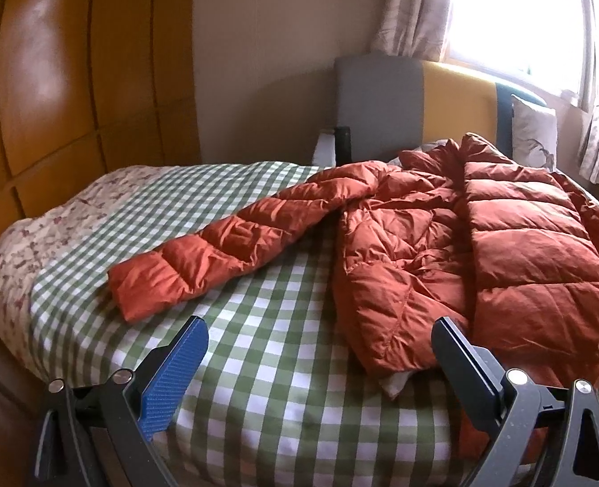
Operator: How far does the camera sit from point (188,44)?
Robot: roughly 1.039 m
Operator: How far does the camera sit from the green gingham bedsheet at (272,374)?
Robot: roughly 0.200 m
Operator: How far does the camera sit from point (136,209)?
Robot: roughly 0.451 m
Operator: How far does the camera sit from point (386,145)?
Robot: roughly 0.989 m
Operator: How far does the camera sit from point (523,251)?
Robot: roughly 0.177 m
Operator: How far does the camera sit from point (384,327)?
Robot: roughly 0.192 m
